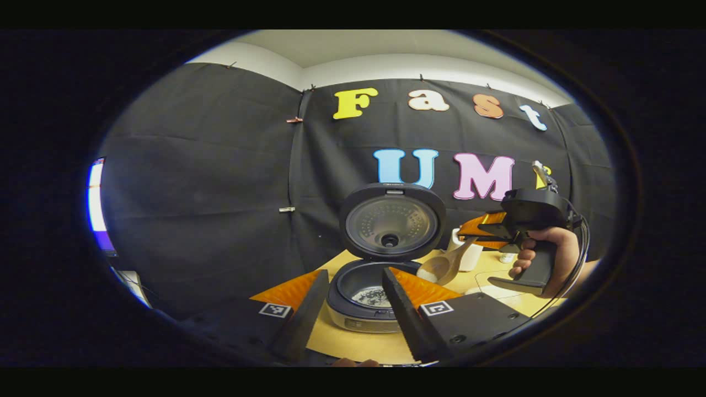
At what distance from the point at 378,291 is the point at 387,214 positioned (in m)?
0.252

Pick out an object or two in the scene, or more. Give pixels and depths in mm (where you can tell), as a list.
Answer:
- wooden spoon (441, 267)
- rice cooker (368, 300): 387 mm

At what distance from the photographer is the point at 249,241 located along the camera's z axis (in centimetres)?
85.9

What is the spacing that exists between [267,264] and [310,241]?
35.2 cm

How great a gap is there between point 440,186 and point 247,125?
112.3 cm

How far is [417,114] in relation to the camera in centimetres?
82.6

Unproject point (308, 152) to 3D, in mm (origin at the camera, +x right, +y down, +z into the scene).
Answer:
(-292, -360, 1096)

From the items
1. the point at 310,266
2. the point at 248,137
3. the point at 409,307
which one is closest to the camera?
the point at 409,307

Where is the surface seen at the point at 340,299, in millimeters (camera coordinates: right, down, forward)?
(-24, 225, 300)

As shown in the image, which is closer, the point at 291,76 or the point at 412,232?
the point at 412,232

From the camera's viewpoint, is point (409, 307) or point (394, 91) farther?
point (394, 91)

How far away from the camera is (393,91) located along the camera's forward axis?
2.796ft

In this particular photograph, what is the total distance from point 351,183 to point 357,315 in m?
0.819

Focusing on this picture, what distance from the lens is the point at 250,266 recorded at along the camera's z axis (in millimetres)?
848

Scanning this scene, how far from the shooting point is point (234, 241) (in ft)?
2.548

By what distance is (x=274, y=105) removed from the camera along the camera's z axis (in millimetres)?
911

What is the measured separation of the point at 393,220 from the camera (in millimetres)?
426

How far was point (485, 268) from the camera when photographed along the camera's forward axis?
0.524 m
